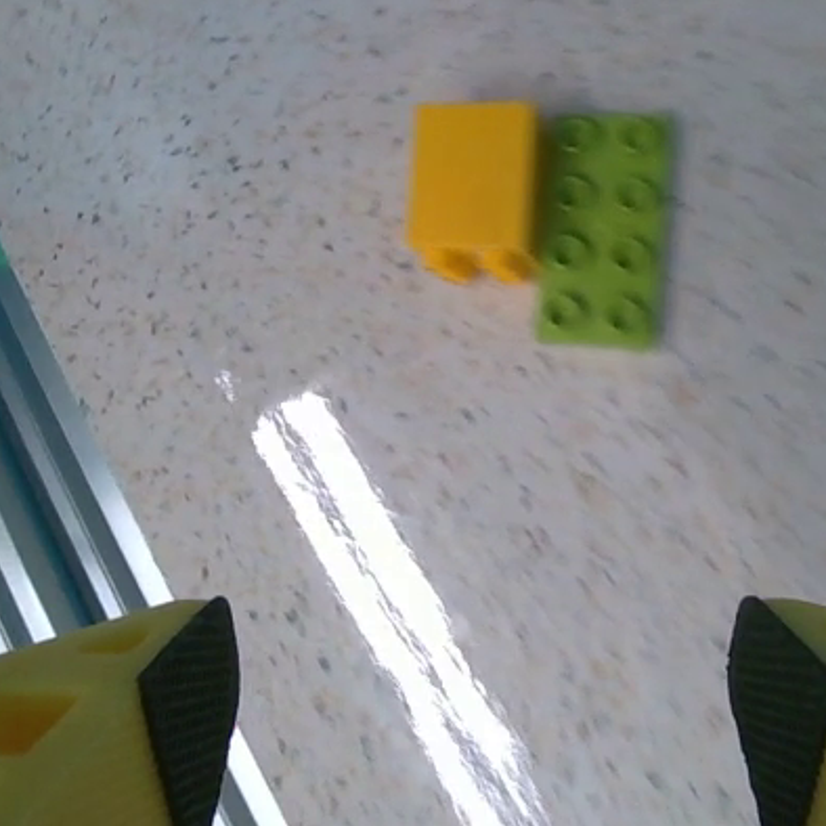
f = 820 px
Tell me how wide the orange-yellow plastic brick at x=474, y=149 is. Measure in mm. Roughly is fine. Say it as you would aloud.
thirty-two millimetres
what is distance of the small light green brick at x=609, y=160 to the camera
Measure in mm. Roughly is fine. Say it as you would aloud.
two hundred twenty millimetres
From the camera, how far is the orange-yellow plastic brick at x=474, y=149, in mm? Roughly is fine. Say it as you would aloud.
two hundred seven millimetres
Tell me how long the orange-yellow plastic brick at x=474, y=149 is, end to end. Measure in mm. Roughly is fine. Say it as you would aloud.
forty-eight millimetres
